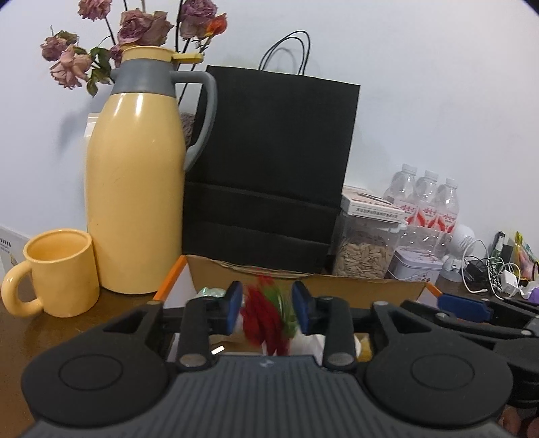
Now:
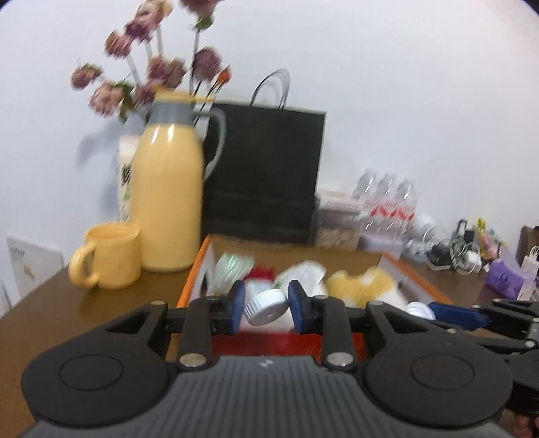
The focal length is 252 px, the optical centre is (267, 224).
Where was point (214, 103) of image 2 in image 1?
[208, 67]
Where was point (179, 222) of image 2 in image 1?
[146, 231]
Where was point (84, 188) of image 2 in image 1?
[64, 175]
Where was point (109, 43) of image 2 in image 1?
[84, 2]
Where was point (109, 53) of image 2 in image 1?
[84, 14]
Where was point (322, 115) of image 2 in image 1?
[355, 88]
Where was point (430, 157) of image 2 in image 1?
[473, 156]
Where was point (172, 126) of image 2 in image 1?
[142, 94]
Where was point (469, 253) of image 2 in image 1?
[506, 273]
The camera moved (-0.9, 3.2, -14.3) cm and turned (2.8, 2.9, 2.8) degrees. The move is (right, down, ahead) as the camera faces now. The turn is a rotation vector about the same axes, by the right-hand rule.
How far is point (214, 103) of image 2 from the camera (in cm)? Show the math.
Match in image 1: (208, 67)
Lens distortion: too large to triangulate
Depth ≈ 50.7 cm
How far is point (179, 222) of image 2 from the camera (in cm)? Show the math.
Match in image 1: (146, 231)
Lens distortion: too large to triangulate
Depth ≈ 41.5 cm
